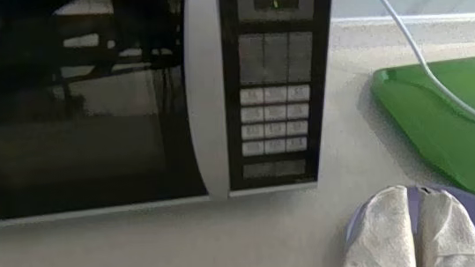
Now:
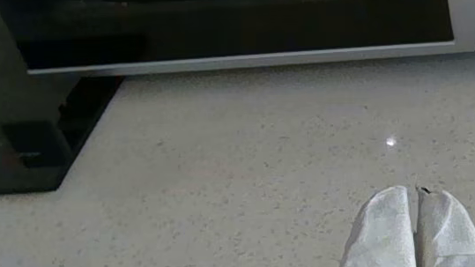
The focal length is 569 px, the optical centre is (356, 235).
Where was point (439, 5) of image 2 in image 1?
[190, 164]
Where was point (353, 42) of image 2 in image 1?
[128, 199]
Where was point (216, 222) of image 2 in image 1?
out of view
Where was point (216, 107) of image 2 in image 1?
[6, 262]
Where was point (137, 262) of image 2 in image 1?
out of view
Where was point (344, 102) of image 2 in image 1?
[125, 249]
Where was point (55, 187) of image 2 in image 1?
out of view
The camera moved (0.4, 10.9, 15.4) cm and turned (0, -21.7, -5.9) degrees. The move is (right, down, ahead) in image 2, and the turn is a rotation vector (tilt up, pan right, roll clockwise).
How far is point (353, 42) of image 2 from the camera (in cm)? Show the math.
In image 1: (128, 199)
Lens distortion: small
Without the rotation = (128, 199) rotated by (0, 21.7, 5.9) degrees = (359, 191)
Shift in y = 191 - 42 = 149 px
Pixels from centre = 191 - 235 = -44 px
Depth = (focal length · move down - pixels from centre · move ahead) / shift = (569 · 10.9 - (-44) · 15.4) / 149 = (6202.1 - (-677.6)) / 149 = 6879.7 / 149 = 46.2 cm
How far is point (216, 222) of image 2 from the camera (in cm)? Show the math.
In image 1: out of view, so can't triangulate
Depth by eye ≈ 38.1 cm
